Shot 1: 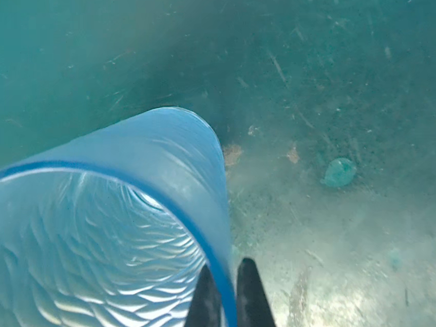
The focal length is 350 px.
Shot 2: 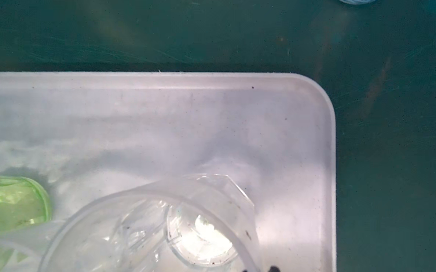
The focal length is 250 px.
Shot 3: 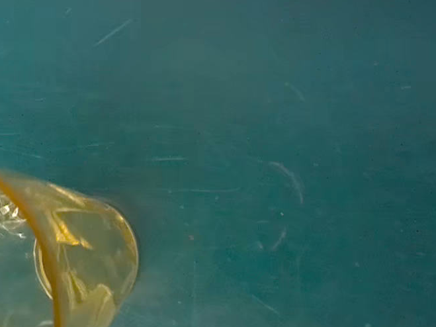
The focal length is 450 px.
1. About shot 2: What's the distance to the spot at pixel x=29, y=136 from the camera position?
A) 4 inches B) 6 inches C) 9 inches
C
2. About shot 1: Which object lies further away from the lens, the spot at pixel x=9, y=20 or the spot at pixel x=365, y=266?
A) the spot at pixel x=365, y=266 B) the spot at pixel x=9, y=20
B
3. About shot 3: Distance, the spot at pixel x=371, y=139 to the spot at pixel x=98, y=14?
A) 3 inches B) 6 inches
B
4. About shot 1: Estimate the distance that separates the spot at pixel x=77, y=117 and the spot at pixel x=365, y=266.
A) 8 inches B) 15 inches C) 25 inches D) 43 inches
A
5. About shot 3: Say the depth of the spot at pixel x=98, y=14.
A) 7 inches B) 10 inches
B
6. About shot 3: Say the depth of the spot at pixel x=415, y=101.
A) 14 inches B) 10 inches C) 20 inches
B
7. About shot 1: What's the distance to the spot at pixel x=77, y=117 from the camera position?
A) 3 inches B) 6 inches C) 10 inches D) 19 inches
C
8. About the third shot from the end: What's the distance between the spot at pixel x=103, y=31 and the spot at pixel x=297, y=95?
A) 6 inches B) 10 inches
A
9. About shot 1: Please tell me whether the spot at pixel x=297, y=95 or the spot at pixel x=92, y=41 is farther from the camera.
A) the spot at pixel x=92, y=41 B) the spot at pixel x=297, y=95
A
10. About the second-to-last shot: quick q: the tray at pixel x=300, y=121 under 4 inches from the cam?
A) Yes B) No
B
